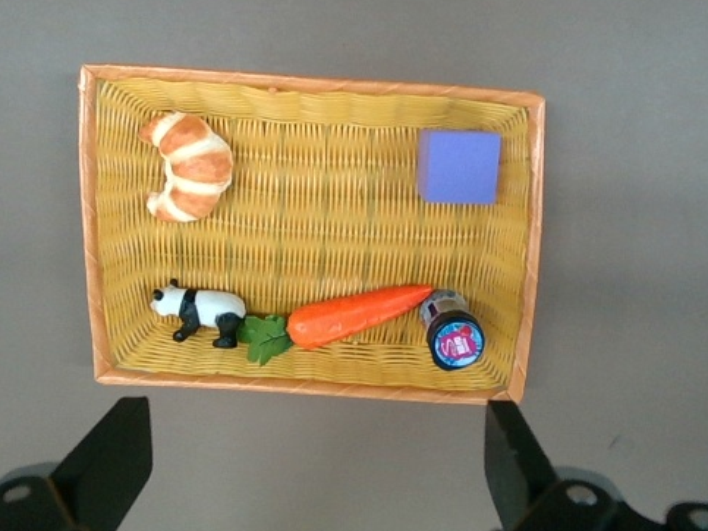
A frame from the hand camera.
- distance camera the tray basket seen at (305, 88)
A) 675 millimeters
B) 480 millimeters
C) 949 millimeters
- B) 480 millimeters
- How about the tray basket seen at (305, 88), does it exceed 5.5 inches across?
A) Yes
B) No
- A) Yes
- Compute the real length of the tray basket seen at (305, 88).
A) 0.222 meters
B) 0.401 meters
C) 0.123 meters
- B) 0.401 meters
